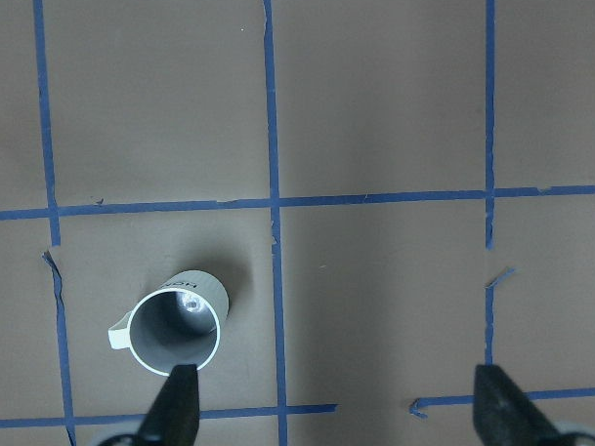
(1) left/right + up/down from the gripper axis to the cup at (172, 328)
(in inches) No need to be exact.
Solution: left 6 inches and down 4 inches
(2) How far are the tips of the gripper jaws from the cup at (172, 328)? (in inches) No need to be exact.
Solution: 15 inches
